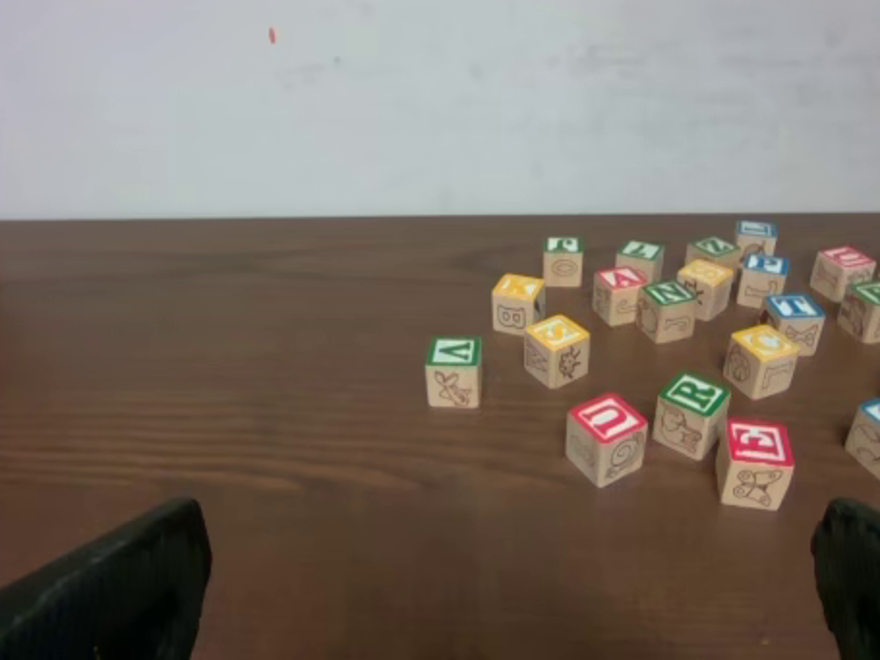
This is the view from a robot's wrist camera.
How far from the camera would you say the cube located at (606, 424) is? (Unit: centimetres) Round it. 31 centimetres
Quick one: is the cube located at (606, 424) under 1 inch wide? no
